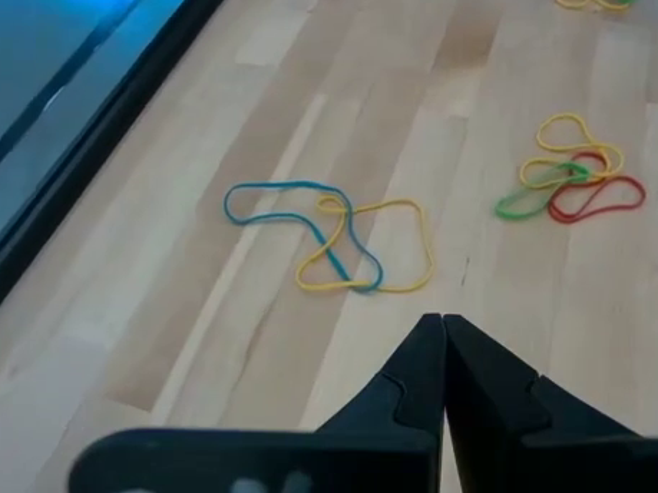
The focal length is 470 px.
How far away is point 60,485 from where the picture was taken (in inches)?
11.36

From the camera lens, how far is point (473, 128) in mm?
381

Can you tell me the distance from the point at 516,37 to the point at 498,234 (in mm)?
223

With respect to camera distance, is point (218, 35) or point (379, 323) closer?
point (379, 323)

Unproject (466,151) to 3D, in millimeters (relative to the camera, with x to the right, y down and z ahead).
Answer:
(113, -78, 370)

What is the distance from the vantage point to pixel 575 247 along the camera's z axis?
0.314m

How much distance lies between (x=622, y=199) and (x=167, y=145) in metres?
0.374

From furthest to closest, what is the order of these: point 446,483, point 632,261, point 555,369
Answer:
1. point 632,261
2. point 555,369
3. point 446,483

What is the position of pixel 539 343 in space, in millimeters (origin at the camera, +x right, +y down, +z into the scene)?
(136, 63, 284)

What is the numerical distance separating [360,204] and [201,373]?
0.164 m

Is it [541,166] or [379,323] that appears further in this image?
[541,166]

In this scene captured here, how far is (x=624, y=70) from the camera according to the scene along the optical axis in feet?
1.277

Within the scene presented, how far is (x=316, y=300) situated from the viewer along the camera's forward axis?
0.324 metres

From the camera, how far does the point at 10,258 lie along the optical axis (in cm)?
36.6

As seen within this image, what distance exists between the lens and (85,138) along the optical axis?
1.341 feet

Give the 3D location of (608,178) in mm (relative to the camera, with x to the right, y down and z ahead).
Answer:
(217, -53, 337)

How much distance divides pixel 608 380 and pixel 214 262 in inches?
10.95

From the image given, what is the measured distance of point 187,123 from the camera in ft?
1.407

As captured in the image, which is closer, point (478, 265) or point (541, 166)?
point (478, 265)

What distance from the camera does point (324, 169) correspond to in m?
0.381

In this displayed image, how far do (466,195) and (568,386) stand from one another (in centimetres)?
15.5

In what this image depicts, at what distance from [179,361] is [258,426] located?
71mm

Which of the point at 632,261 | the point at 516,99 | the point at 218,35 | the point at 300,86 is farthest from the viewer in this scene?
the point at 218,35
